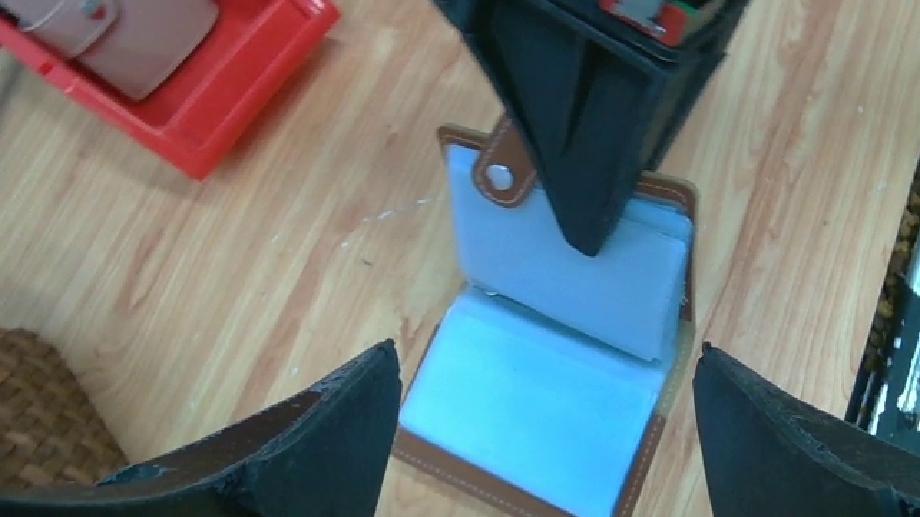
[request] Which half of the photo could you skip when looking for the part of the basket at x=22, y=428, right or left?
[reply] right
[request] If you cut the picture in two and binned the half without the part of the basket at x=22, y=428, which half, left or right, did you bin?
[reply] right
